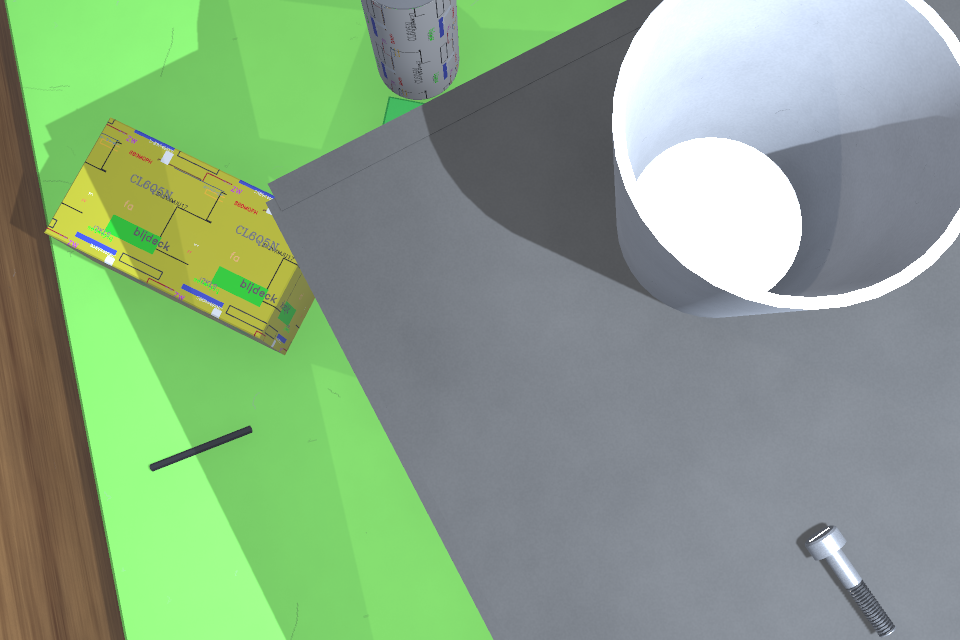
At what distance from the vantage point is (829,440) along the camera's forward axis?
1.068 feet

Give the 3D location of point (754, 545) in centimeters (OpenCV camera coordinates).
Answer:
(8.7, 7.2, 32.0)

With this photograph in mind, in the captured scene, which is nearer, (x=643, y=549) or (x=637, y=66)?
(x=637, y=66)

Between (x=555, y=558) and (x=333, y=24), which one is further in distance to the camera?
(x=333, y=24)

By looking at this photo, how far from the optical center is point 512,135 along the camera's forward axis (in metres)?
0.34

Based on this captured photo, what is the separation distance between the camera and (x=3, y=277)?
611 millimetres

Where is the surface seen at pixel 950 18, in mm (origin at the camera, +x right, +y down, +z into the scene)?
(163, -104, 349)

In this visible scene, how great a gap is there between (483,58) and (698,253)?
36.4 centimetres

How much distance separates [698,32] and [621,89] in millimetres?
42

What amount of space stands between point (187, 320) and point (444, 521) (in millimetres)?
358

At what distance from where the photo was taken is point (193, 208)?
1.848 feet

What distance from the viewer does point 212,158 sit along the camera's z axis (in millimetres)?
646

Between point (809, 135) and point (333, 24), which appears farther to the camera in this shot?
point (333, 24)

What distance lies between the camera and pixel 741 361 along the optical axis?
33.0 cm

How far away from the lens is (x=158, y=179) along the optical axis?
56.6 cm

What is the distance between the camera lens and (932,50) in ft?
0.83

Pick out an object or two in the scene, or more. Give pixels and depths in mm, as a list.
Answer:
- cup (786,152): 328 mm
- bolt (848,576): 310 mm

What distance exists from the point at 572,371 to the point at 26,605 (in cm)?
36.7
